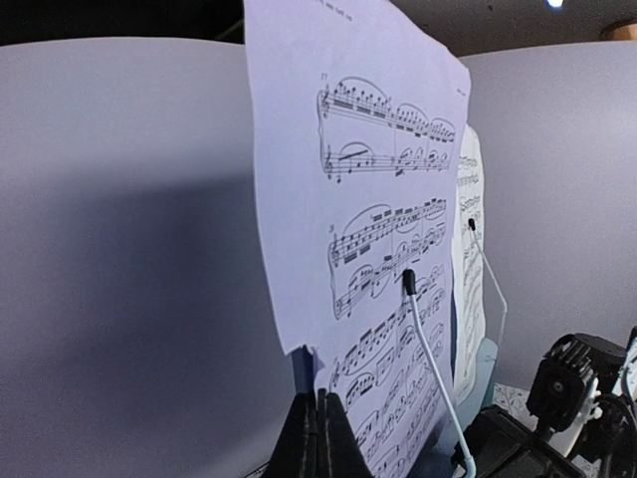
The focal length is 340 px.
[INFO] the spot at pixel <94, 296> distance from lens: 43 centimeters.
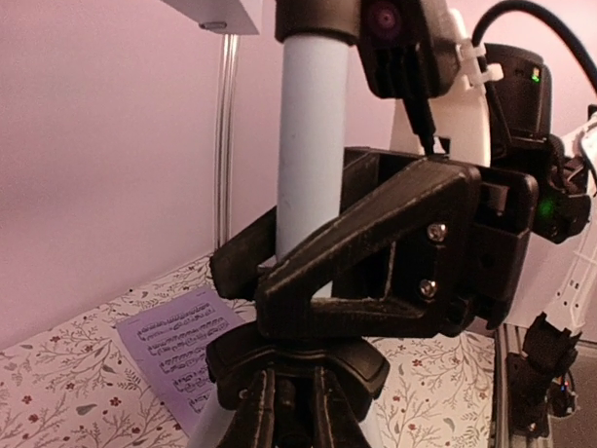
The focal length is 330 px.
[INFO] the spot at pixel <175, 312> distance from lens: 59 centimeters.
